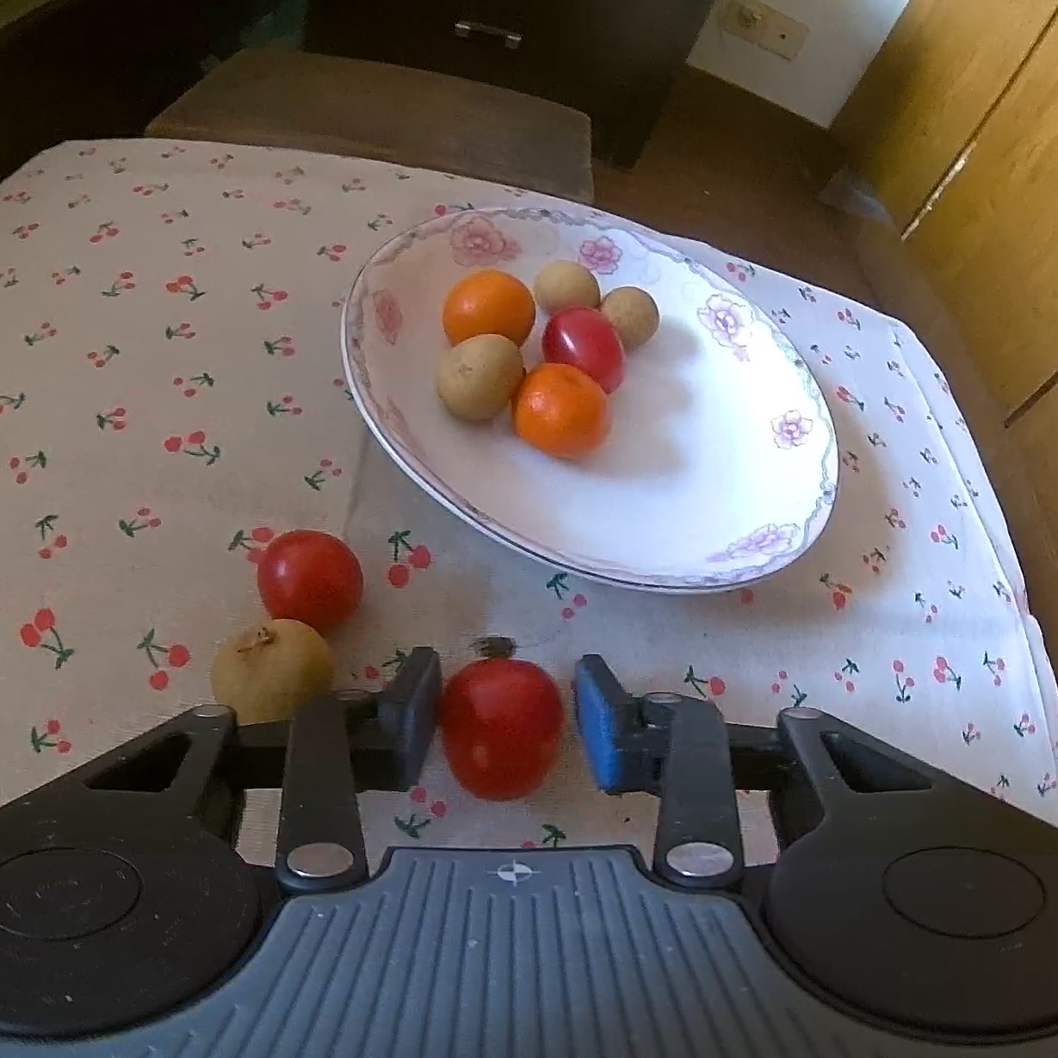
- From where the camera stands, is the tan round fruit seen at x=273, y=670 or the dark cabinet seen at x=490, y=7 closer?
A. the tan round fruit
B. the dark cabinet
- A. the tan round fruit
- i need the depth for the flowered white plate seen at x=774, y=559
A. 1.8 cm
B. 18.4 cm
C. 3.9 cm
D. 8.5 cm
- B. 18.4 cm
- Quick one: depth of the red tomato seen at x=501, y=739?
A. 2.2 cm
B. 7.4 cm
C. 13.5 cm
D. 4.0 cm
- C. 13.5 cm
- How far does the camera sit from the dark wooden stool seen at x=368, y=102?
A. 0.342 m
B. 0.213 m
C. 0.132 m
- A. 0.342 m
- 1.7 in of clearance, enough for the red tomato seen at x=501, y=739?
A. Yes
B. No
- A. Yes
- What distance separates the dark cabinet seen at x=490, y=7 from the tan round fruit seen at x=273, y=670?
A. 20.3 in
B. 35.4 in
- B. 35.4 in
